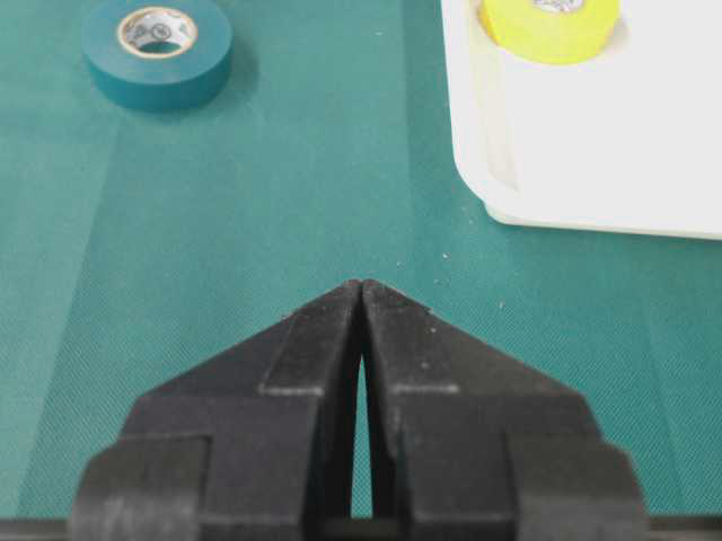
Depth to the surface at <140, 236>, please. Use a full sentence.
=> From where the picture was taken, the surface at <140, 236> is about 12.1 inches away.
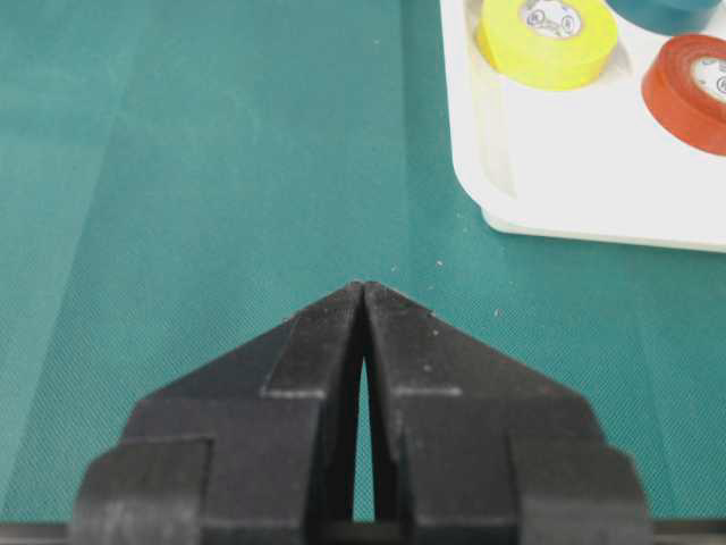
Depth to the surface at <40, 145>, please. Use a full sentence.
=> From where the picture was taken, the surface at <40, 145> is about 13.1 inches away.
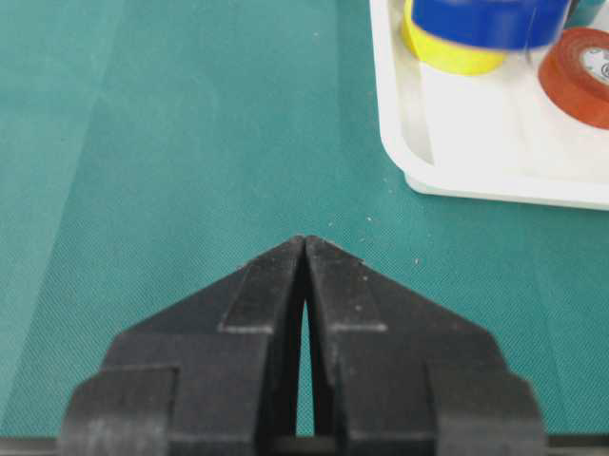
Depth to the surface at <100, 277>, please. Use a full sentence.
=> From where the picture was taken, the surface at <100, 277> is about 11.2 inches away.
